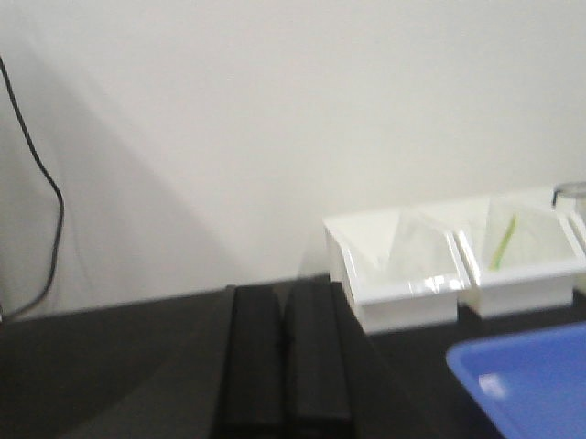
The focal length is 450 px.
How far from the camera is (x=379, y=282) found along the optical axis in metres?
0.732

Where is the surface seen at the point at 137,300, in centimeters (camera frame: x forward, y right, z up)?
(84.3, -27.2, -18.4)

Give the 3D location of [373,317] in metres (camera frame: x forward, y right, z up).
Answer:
(0.597, 0.118, -0.154)

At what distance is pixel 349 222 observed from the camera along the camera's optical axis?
0.790 m

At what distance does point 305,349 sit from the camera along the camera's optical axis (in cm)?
8.5

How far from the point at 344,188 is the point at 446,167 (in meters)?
0.196

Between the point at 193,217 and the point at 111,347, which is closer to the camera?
the point at 111,347

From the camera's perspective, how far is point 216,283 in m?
0.852

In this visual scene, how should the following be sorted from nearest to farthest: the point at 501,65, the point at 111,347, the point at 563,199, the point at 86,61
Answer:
the point at 111,347
the point at 563,199
the point at 86,61
the point at 501,65

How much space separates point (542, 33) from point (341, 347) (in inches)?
36.70

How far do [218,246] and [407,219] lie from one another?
0.345 meters

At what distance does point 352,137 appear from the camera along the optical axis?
0.829 m

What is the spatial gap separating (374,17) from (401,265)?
0.434 meters

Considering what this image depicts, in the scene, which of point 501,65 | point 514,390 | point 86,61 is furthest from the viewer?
point 501,65

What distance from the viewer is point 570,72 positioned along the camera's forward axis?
84.3 cm

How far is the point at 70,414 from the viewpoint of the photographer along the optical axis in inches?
19.78

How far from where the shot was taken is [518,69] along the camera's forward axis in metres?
0.833

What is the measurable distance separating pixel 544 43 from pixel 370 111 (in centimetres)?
34.1

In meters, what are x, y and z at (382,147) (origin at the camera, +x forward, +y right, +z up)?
(0.836, 0.183, 0.100)

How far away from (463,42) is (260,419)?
875 millimetres

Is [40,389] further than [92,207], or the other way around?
[92,207]

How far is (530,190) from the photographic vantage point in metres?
0.873

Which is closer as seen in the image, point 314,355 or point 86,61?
point 314,355
